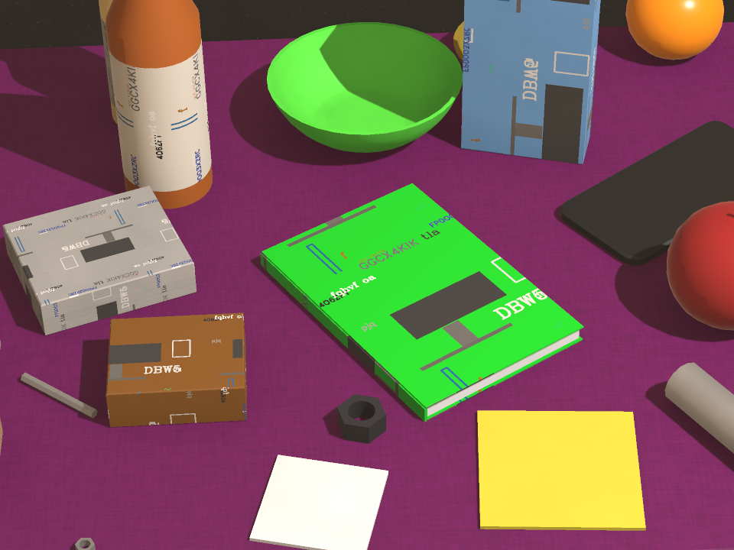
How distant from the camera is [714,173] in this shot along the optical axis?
4.422ft

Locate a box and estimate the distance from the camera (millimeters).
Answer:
(177,370), 1178 millimeters

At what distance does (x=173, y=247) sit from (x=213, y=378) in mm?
128

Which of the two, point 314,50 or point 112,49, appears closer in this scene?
point 112,49

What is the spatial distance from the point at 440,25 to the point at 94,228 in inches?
19.95

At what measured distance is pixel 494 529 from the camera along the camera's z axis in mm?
1116

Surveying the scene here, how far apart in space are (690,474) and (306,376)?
9.43 inches

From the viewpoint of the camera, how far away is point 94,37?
1.68 meters

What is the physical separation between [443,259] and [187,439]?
0.22m

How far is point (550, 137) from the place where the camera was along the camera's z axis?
4.466 feet

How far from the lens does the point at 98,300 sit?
1.24m

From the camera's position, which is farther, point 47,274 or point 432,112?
point 432,112

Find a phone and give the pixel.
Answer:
[656,195]

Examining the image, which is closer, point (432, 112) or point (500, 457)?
point (500, 457)

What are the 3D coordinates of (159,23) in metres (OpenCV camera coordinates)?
(-0.131, -0.159, 1.249)

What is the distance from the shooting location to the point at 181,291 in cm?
126.7

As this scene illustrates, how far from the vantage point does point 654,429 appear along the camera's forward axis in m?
1.17

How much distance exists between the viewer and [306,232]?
4.266 ft

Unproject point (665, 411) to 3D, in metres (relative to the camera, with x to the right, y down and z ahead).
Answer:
(0.179, 0.082, 1.186)
